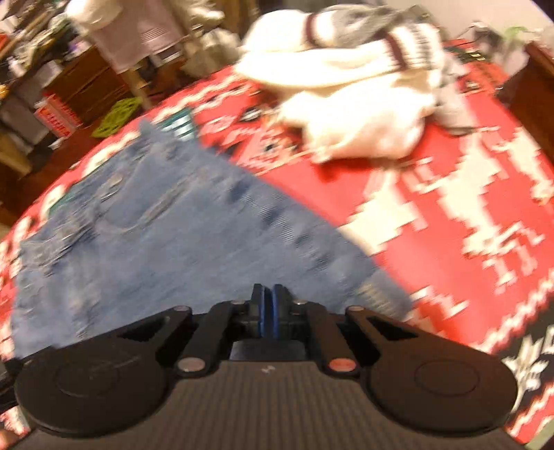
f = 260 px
Out of the spot at [339, 30] and the spot at [202, 367], which one is the farther away?
Answer: spot at [339, 30]
Which is nearest the camera out of the spot at [130, 90] and the spot at [413, 174]?
Answer: spot at [413, 174]
the camera and the spot at [132, 138] less than 180mm apart? Reply YES or NO.
Answer: NO
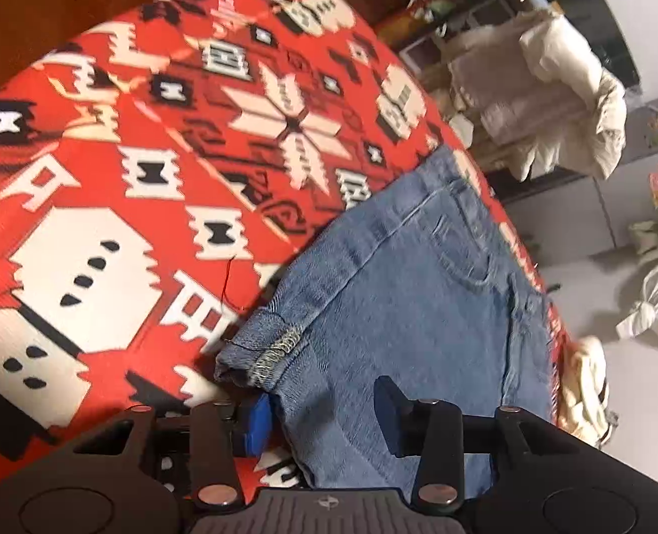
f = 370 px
Out of the spot at [549, 400] and the spot at [185, 362], which one is the farther away?
Answer: spot at [549, 400]
Which is nearest the camera out of the spot at [589, 372] and the spot at [243, 317]?
Answer: spot at [243, 317]
the camera and the spot at [296, 101] less than 100mm apart? Reply YES or NO.
Answer: NO
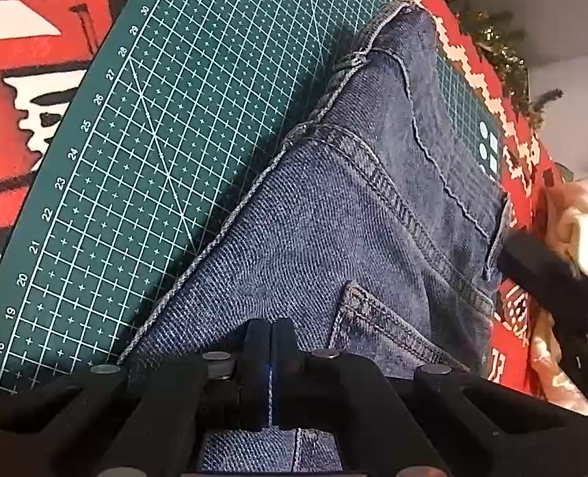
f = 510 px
Out of the spot at [576, 240] and the spot at [457, 314], which one is the farther away?
Answer: spot at [576, 240]
Which is nearest the camera out of the spot at [60, 302] and the spot at [544, 151]?
Answer: spot at [60, 302]
the camera and the spot at [191, 328] less than 200mm apart? Reply YES or NO.
Answer: YES
